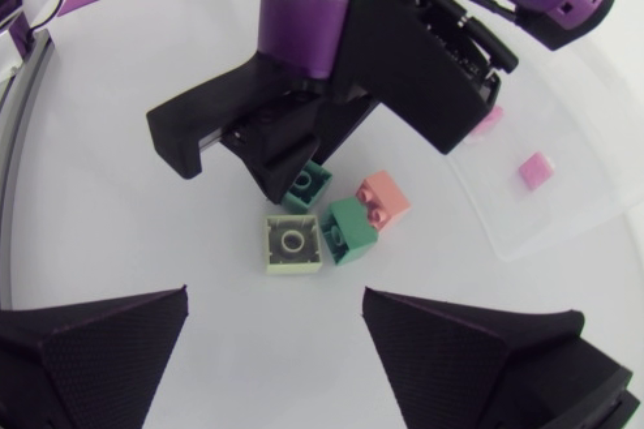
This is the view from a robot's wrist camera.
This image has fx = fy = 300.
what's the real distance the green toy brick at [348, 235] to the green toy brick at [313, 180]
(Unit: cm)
The direct distance between the green toy brick at [348, 235] and the green toy brick at [313, 180] works out to 5.0 cm.

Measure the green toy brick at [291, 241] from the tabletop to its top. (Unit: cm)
The green toy brick at [291, 241] rises 2.2 cm from the tabletop.

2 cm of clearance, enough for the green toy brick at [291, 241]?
No.

